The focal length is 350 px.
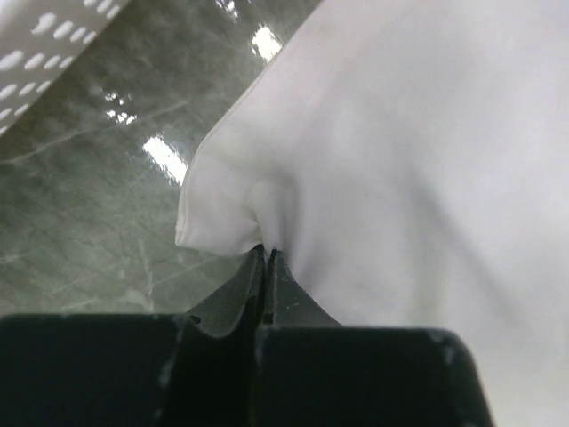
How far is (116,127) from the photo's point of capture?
13.5 centimetres

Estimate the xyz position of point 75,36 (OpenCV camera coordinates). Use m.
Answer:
(-0.059, -0.051, 0.098)

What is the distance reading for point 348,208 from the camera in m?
0.151

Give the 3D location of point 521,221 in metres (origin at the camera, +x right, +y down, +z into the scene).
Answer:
(0.110, 0.002, 0.159)

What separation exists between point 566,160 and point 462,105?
57mm

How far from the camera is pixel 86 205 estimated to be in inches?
5.61

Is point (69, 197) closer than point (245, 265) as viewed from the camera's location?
No

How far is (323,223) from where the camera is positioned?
15.2 centimetres

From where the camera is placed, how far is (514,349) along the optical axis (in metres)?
0.180

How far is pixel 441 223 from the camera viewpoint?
0.156 meters

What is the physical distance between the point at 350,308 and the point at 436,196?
65mm

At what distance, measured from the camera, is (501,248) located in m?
0.162

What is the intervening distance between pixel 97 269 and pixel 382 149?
0.435 feet

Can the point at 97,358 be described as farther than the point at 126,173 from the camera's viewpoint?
No

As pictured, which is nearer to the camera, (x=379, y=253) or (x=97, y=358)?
(x=97, y=358)

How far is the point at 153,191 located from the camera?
14.3 cm

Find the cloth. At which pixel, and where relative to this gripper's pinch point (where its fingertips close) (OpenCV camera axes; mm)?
(400, 160), offset (55, -41, -3)

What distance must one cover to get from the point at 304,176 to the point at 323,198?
0.042 feet
